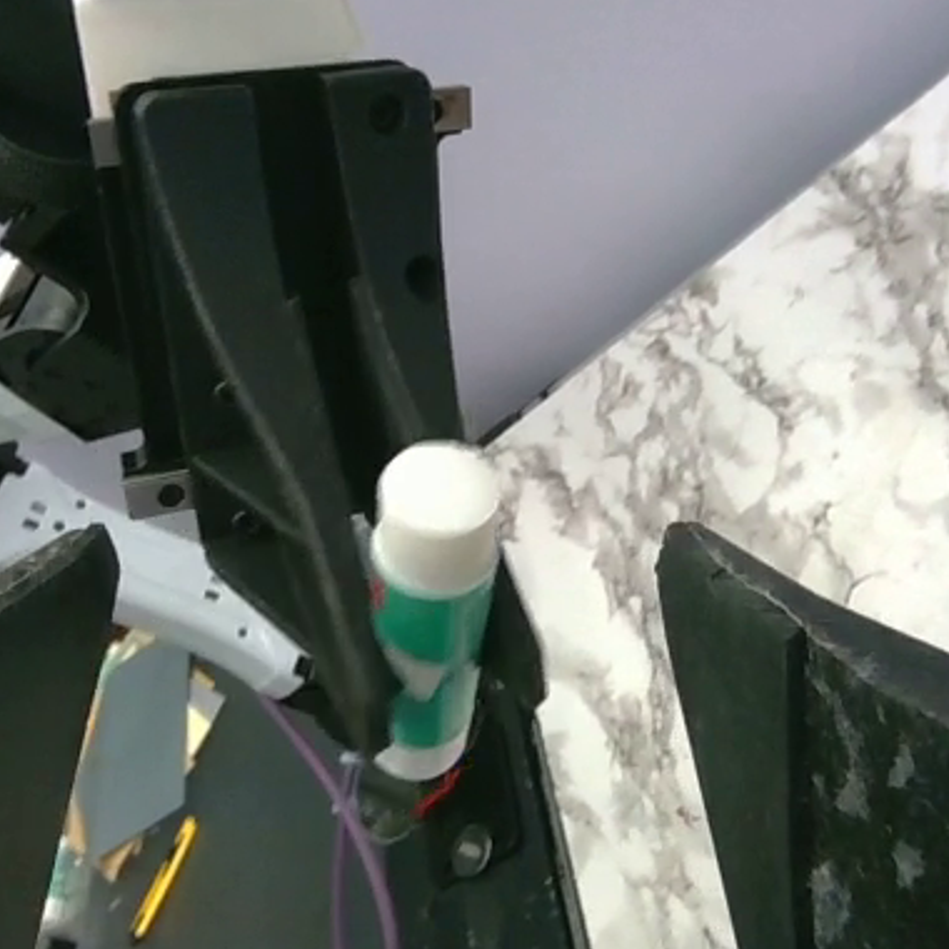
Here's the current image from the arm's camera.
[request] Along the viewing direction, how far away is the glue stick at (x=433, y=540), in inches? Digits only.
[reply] 5.5
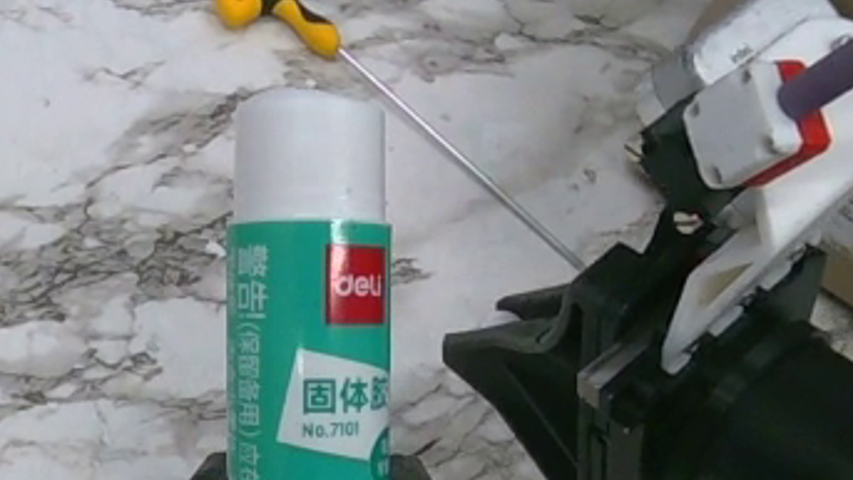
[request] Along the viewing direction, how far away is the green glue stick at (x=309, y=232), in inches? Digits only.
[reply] 4.2
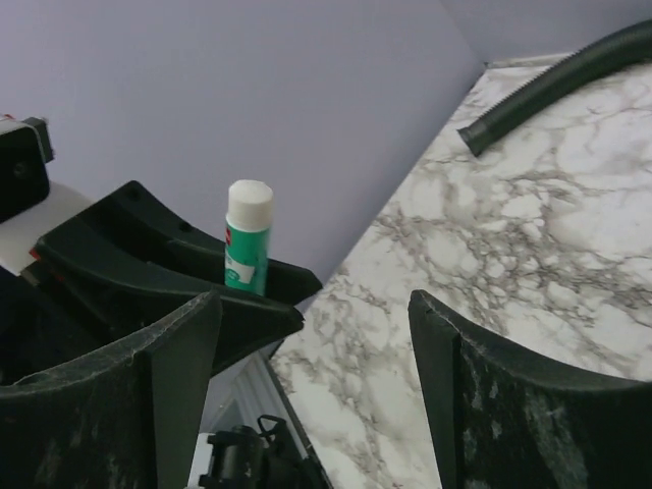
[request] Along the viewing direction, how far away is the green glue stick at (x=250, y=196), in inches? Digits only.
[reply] 6.2
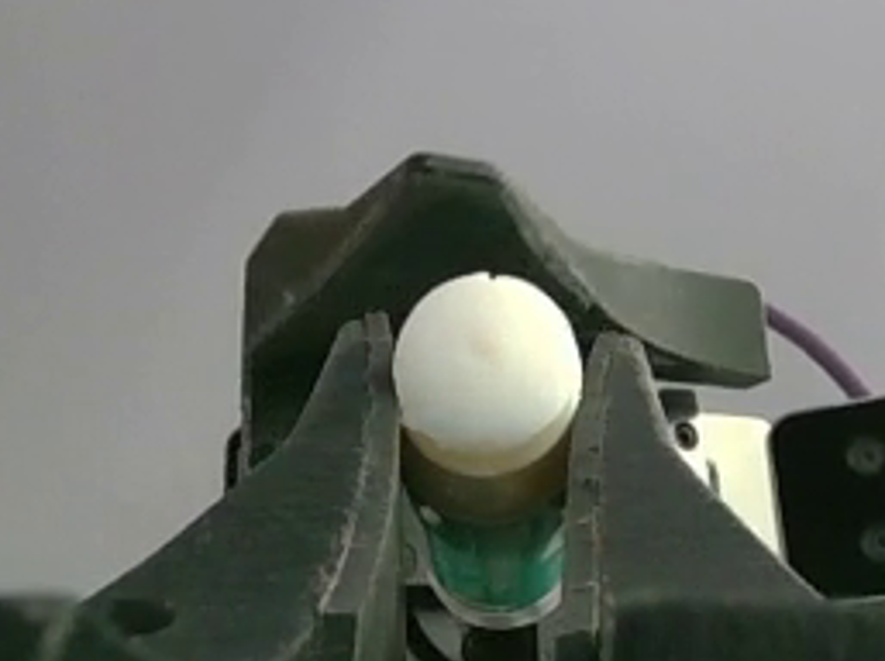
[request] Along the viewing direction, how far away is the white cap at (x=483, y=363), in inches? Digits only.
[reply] 4.9
